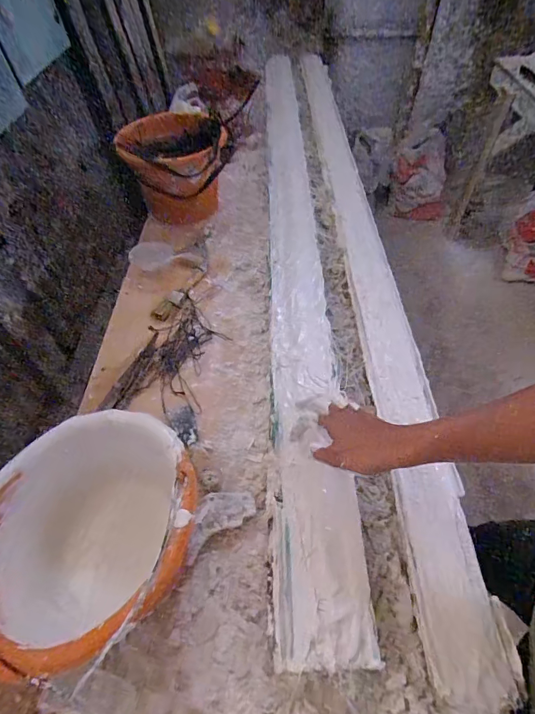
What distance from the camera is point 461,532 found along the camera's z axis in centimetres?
52.7

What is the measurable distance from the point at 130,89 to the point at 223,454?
1901mm

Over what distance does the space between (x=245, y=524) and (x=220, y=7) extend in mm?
2202

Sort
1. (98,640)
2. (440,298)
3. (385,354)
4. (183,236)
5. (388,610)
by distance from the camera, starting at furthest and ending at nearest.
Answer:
(440,298) > (183,236) > (385,354) > (388,610) > (98,640)

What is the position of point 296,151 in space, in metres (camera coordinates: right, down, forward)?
(0.103, -0.742, 1.439)

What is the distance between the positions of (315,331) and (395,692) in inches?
20.14

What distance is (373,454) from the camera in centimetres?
44.1

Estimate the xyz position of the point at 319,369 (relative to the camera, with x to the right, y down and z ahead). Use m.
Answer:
(0.087, 0.022, 0.673)

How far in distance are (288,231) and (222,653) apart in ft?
2.723

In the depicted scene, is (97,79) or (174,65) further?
(174,65)

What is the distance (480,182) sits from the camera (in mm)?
2423

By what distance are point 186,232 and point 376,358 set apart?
602 mm

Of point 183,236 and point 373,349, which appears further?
point 183,236

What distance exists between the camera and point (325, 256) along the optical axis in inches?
38.17

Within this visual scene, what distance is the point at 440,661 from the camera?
0.434m

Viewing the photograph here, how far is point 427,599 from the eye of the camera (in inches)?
18.65

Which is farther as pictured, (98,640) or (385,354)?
(385,354)

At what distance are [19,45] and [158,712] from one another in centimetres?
182.3

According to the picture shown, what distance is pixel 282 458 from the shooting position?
585 millimetres

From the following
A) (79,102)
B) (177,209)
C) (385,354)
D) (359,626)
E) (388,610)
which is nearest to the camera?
(359,626)

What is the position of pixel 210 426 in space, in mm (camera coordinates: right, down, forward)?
(-98, 121, 691)

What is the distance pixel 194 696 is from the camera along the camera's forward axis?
1.512 ft

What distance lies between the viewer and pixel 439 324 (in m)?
2.168
